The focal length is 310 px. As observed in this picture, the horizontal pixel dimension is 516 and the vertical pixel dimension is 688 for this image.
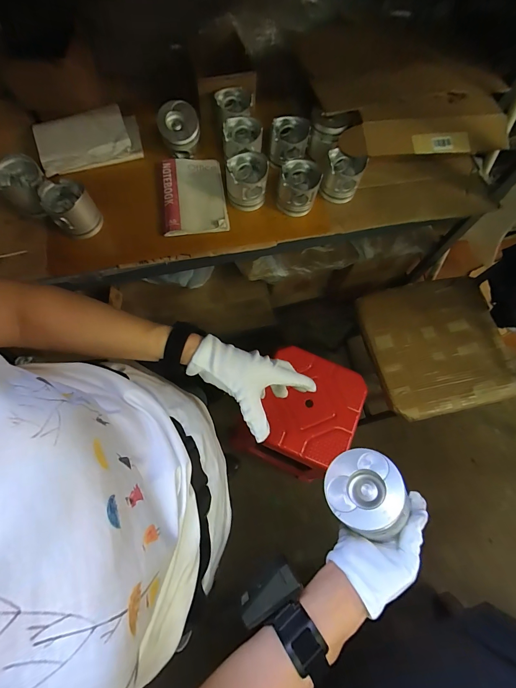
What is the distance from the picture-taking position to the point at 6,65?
23.68 inches

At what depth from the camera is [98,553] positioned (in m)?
0.174

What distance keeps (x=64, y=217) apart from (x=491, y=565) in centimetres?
164.2

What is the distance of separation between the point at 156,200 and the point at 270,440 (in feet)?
2.230

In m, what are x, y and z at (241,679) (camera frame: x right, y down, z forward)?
(-0.016, 0.311, 0.292)

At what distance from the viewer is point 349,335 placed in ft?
4.103

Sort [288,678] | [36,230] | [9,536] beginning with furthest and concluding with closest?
[36,230], [288,678], [9,536]

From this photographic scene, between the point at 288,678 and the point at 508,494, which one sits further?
the point at 508,494

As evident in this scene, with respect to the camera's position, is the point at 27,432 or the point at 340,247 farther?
the point at 340,247

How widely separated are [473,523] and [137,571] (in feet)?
4.690

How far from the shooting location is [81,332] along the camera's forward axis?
0.336 metres

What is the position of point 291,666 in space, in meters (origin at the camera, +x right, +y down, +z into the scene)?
(0.032, 0.304, 0.297)

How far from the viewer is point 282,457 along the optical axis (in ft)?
3.369

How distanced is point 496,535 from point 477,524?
0.060m

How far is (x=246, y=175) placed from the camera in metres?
0.714

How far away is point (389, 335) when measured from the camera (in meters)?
0.889

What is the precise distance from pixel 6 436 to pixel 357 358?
1.283m

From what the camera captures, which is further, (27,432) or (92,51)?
(92,51)

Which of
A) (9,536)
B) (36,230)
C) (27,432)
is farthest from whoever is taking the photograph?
(36,230)

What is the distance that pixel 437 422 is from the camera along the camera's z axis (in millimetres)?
1313

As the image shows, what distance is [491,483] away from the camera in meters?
1.222

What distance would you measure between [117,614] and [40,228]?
0.792 metres

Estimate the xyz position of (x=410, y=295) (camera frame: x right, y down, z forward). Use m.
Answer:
(0.453, -0.145, 0.935)
